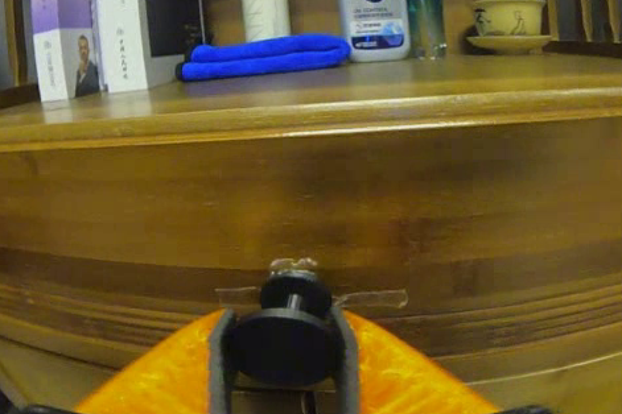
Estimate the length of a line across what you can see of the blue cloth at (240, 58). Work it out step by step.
Real size ≈ 13.6 cm
Edges: (179, 65), (351, 47)
Apparent size = √((351 − 179)² + (65 − 47)²) = 173 px
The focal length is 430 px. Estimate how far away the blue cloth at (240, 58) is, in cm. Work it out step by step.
Depth = focal length × real size / apparent size = 430 × 13.6 / 173 = 33.8 cm
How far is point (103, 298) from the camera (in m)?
0.176
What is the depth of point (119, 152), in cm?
16.0
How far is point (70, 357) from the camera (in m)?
0.190
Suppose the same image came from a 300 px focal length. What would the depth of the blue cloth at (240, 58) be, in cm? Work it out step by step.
Depth = focal length × real size / apparent size = 300 × 13.6 / 173 = 23.6 cm
